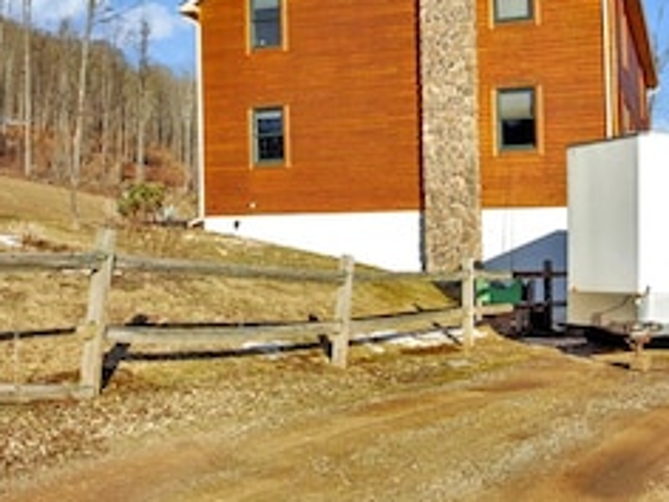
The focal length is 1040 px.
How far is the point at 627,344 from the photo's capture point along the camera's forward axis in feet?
53.9

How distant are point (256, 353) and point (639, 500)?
5.85 meters

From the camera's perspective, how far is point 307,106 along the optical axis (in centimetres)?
2554

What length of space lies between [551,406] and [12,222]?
9.34 meters

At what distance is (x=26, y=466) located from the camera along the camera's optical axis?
732cm

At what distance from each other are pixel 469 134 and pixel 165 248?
8132 mm

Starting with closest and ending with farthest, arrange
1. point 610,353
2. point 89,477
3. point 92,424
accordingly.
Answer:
point 89,477 → point 92,424 → point 610,353

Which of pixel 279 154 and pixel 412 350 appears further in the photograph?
pixel 279 154

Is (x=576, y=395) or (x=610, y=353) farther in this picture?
(x=610, y=353)

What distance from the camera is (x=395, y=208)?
24.6m

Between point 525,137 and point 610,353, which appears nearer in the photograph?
point 610,353

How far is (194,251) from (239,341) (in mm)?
8914

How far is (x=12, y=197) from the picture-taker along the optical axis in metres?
28.5

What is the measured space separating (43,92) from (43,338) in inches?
2807

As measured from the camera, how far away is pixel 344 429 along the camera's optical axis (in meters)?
8.96

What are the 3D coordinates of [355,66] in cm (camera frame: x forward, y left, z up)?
(2493, -53, 450)

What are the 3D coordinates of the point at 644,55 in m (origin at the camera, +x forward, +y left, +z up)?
(35.07, -10.83, 6.81)

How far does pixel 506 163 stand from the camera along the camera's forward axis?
2363 centimetres

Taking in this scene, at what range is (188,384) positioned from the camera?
1023cm

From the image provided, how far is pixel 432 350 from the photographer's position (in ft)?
48.0

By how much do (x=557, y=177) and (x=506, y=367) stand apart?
10.5 m

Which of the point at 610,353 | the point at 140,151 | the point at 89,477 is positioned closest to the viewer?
the point at 89,477

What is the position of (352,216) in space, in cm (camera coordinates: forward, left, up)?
(2502, -47, 85)
